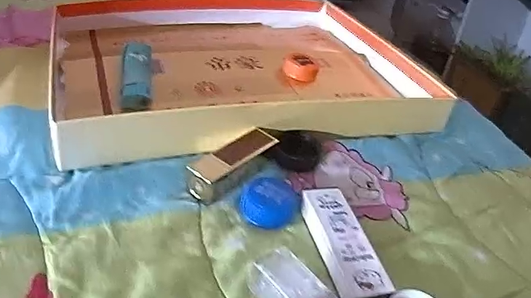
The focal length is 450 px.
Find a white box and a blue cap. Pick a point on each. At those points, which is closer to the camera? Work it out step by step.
White box: at (361, 281), depth ≈ 20.3 cm
Blue cap: at (268, 202), depth ≈ 23.3 cm
Compare the depths: 20.3 < 23.3
Closer: white box
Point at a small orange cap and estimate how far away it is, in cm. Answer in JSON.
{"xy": [300, 67], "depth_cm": 35.6}
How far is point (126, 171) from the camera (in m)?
0.248
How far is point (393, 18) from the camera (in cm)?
192.2
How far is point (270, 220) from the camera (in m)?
0.233
